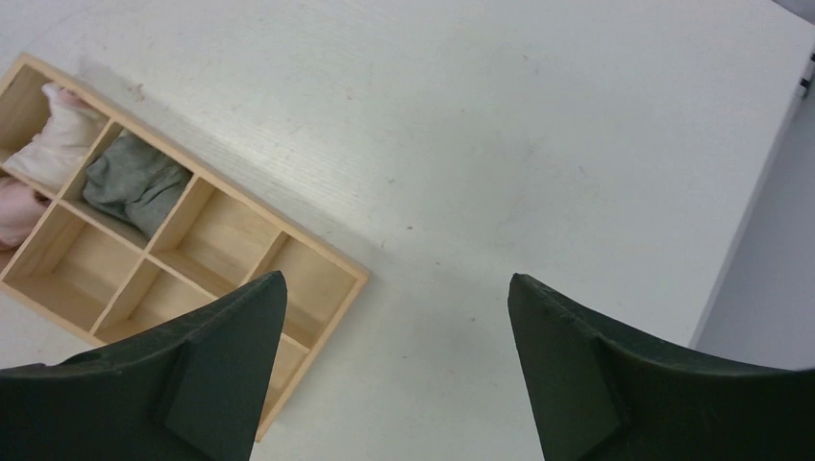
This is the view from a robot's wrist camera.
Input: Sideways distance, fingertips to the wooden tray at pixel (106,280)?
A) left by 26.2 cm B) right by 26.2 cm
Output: A)
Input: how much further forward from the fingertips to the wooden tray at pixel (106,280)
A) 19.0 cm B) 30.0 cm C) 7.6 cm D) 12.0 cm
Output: D)
